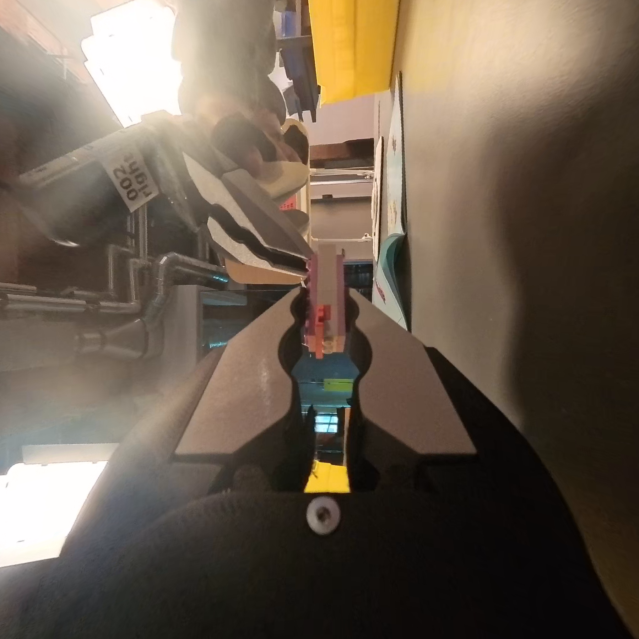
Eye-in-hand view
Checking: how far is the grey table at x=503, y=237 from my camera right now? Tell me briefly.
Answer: About 9.8 cm from the camera.
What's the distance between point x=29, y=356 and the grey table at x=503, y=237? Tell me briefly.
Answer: Just about 267.9 cm.
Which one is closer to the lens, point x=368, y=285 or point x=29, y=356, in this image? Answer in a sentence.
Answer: That's point x=29, y=356.
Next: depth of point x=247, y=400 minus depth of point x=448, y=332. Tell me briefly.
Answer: Something like -7.8 cm.
